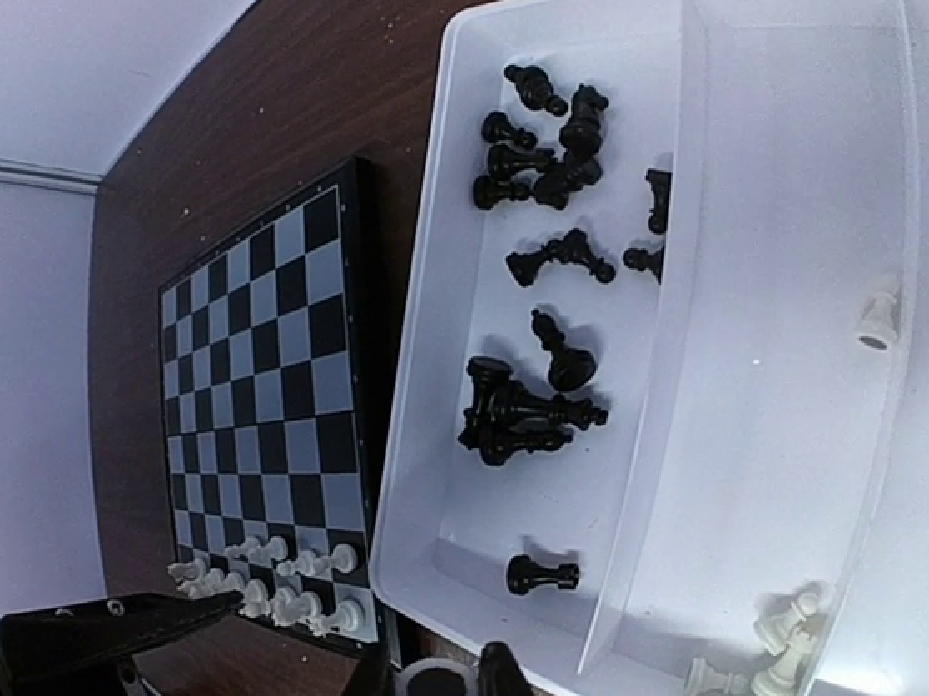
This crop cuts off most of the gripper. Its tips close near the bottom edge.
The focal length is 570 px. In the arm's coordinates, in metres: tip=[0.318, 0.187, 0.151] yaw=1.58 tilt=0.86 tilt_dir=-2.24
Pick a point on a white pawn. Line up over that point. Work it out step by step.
White pawn: at (776, 628)
Spot straight below the gripper: (437, 669)
Error right in the image ≈ 0.042 m
Error up in the image ≈ -0.032 m (measured in the arm's xy plane; from this camera angle, the point appears above the landing spot)
Image right, in the arm's axes = (cos(yaw), sin(yaw)) = (cos(1.58), sin(1.58)) = (-0.009, 1.000)
Image up, in the arm's axes = (-sin(yaw), cos(yaw)) = (-1.000, -0.009)
Move = error right · image right + error up · image up = 0.042 · (-0.009, 1.000) + (-0.032) · (-1.000, -0.009) = (0.032, 0.042) m
Goal = tip + move = (0.318, 0.187) + (0.032, 0.042) = (0.350, 0.229) m
Length of the move = √(0.032² + 0.042²) = 0.053 m
Lined up already (within 0.02 m)? 0.053 ≥ 0.02, so no
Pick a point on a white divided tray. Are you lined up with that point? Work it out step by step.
White divided tray: at (770, 458)
Spot straight below the gripper: (437, 669)
Error right in the image ≈ 0.034 m
Error up in the image ≈ 0.028 m
Image right, in the arm's axes = (cos(yaw), sin(yaw)) = (cos(1.58), sin(1.58)) = (-0.009, 1.000)
Image up, in the arm's axes = (-sin(yaw), cos(yaw)) = (-1.000, -0.009)
Move = error right · image right + error up · image up = 0.034 · (-0.009, 1.000) + 0.028 · (-1.000, -0.009) = (-0.028, 0.034) m
Goal = tip + move = (0.318, 0.187) + (-0.028, 0.034) = (0.290, 0.221) m
Length of the move = √((-0.028)² + 0.034²) = 0.044 m
Lined up (within 0.02 m)? 0.044 ≥ 0.02, so no
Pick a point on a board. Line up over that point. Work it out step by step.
Board: at (262, 338)
Spot straight below the gripper: (437, 669)
Error right in the image ≈ -0.250 m
Error up in the image ≈ 0.097 m
Image right, in the arm's axes = (cos(yaw), sin(yaw)) = (cos(1.58), sin(1.58)) = (-0.009, 1.000)
Image up, in the arm's axes = (-sin(yaw), cos(yaw)) = (-1.000, -0.009)
Move = error right · image right + error up · image up = -0.250 · (-0.009, 1.000) + 0.097 · (-1.000, -0.009) = (-0.095, -0.251) m
Goal = tip + move = (0.318, 0.187) + (-0.095, -0.251) = (0.223, -0.064) m
Length of the move = √((-0.095)² + (-0.251)²) = 0.268 m
Lined up already (within 0.02 m)? 0.268 ≥ 0.02, so no
